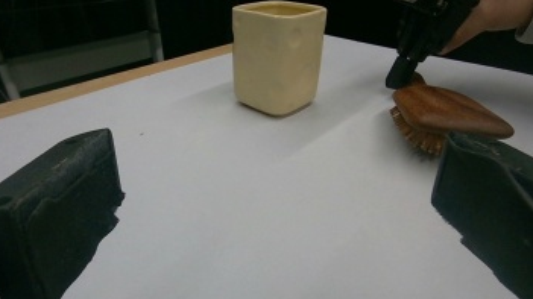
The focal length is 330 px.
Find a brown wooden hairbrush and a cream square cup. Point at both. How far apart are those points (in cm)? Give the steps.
Brown wooden hairbrush: pixel (433, 111), depth ≈ 30.2 cm
Cream square cup: pixel (278, 26), depth ≈ 31.6 cm
Gap across the image ≈ 16.4 cm
Depth gap = 31.6 − 30.2 = 1.4 cm
Straight-line distance = √(gap across the image² + depth gap²) = √(16.4² + 1.4²) = 16.5 cm
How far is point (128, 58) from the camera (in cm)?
177.9
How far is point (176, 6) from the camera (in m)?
2.270
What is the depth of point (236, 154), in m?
0.313
